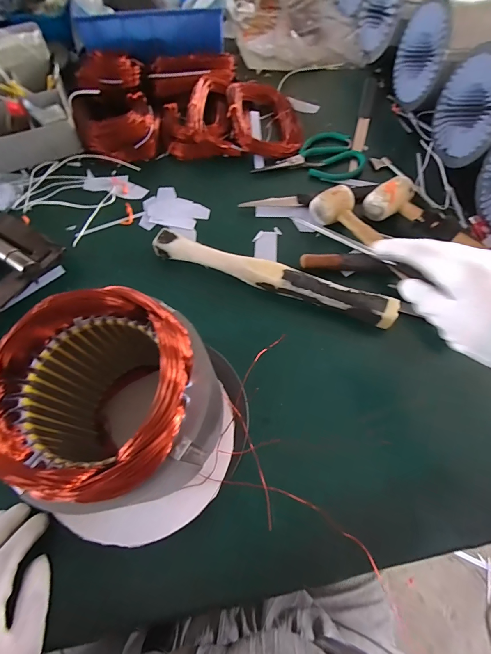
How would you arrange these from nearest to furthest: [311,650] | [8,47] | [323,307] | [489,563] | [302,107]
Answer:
[311,650]
[323,307]
[8,47]
[302,107]
[489,563]

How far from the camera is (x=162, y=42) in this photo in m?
0.643

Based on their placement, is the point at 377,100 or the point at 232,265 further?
the point at 377,100

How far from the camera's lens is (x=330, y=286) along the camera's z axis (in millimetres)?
406

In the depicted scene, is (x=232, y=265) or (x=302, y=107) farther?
(x=302, y=107)

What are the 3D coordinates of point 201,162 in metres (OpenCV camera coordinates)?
(-0.076, -0.286, 0.568)

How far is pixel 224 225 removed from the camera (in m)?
0.495

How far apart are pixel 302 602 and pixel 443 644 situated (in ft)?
2.570

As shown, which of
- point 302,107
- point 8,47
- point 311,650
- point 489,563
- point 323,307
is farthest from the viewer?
point 489,563

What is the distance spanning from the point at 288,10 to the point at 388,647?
1213 millimetres

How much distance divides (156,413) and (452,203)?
0.558m

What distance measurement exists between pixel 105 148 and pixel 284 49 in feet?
1.391

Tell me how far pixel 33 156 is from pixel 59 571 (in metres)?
0.603

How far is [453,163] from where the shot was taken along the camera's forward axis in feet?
1.760

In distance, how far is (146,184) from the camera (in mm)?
532

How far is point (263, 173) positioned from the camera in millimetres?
549

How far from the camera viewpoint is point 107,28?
24.46 inches

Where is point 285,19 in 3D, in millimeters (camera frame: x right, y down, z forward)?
(92, -713, 758)

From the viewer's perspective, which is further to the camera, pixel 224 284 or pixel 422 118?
pixel 422 118

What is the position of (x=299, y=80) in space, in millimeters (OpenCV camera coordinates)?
(108, -494, 653)

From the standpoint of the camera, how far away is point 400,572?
3.040ft

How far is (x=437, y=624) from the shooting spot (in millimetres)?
880

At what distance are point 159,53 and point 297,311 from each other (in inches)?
25.03
